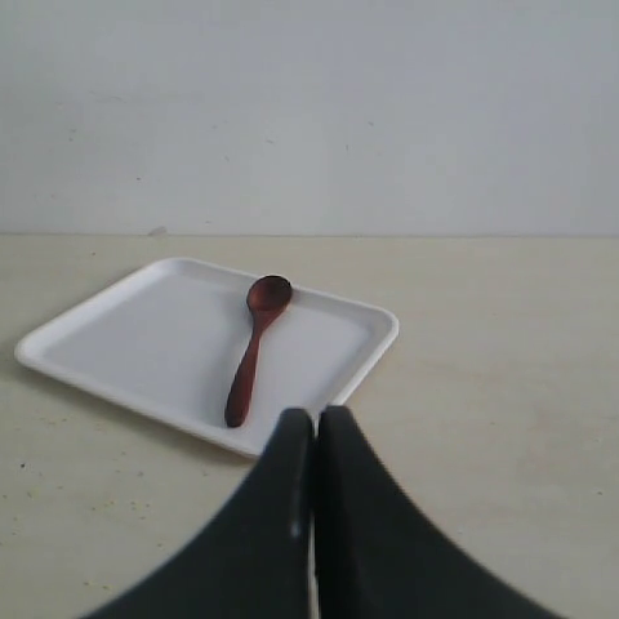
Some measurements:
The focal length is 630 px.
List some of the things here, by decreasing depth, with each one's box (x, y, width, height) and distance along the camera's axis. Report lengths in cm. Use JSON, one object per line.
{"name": "dark red wooden spoon", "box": [224, 275, 69, 153], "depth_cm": 55.6}
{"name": "white tray", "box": [15, 258, 383, 199], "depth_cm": 51.3}

